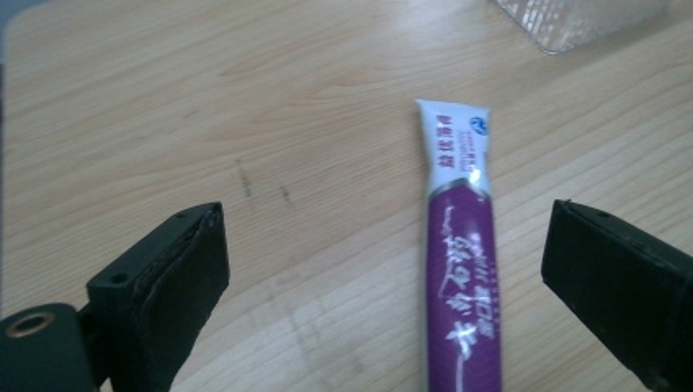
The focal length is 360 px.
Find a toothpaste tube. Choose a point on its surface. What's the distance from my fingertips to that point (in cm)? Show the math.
Where the fingertips would meet: pixel (376, 219), depth ≈ 11.4 cm
Toothpaste tube: pixel (463, 314), depth ≈ 15.0 cm
Ahead = object depth − fingertip depth = 15.0 − 11.4 = 3.6 cm
Right of the fingertips ≈ 4.0 cm
Down from the fingertips ≈ 4.3 cm
Distance = √(ahead² + right² + down²) = √(3.6² + 4.0² + 4.3²) = 6.9 cm
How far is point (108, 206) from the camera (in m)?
0.220
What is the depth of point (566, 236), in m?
0.087
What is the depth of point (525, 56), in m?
0.242
